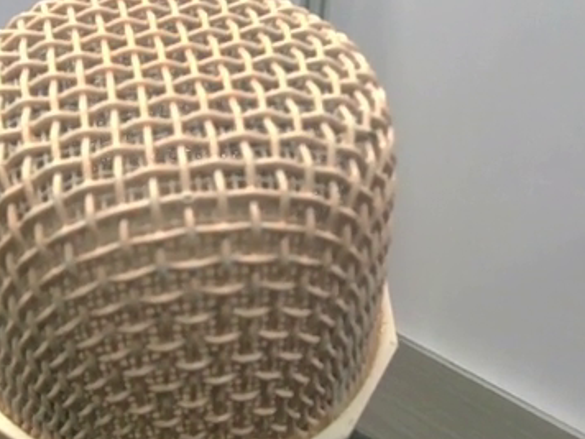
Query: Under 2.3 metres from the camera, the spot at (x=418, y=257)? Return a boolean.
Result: true
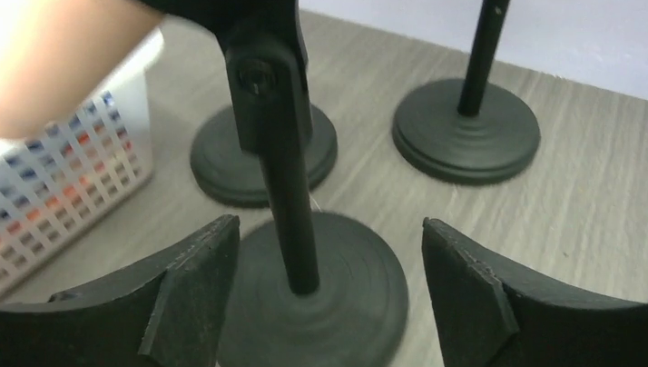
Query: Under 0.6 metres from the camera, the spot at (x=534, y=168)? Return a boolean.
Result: true
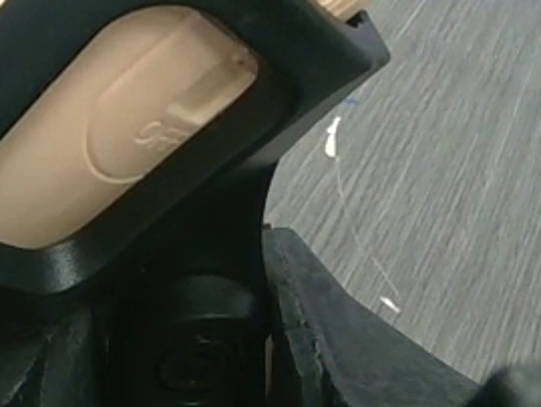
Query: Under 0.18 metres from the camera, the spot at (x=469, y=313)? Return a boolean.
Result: false
